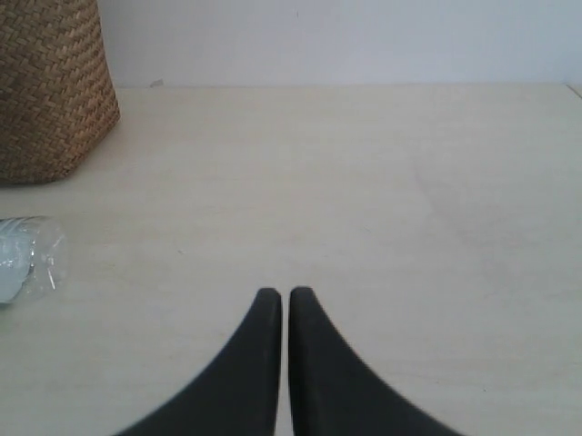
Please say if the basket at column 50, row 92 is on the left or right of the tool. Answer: Left.
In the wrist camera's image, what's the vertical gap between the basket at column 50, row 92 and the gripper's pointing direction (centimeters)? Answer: Up: 1.7 centimeters.
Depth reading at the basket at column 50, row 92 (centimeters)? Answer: 43.6 centimeters.
